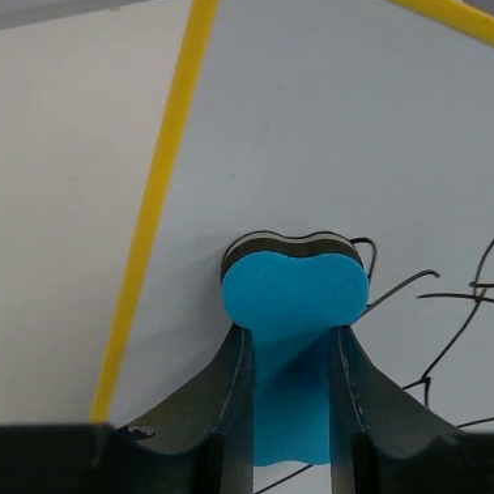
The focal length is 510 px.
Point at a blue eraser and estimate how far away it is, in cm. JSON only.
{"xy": [290, 288], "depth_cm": 13.0}
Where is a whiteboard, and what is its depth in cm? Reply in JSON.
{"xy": [343, 111], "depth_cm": 13.6}
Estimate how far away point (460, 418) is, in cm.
18.1
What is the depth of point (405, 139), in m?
0.141
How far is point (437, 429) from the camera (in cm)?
7.6
